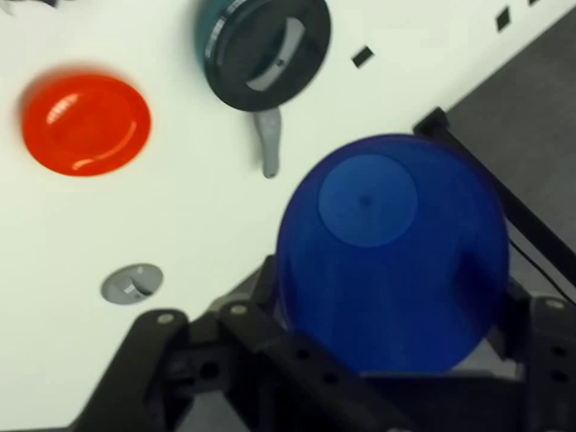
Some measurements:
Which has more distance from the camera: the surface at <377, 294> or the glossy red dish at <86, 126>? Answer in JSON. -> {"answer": "glossy red dish at <86, 126>"}
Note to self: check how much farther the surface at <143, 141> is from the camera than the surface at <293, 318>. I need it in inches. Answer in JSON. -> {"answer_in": 9}
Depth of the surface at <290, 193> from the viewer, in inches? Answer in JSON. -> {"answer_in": 22}
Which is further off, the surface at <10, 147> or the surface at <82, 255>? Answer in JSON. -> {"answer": "surface at <82, 255>"}
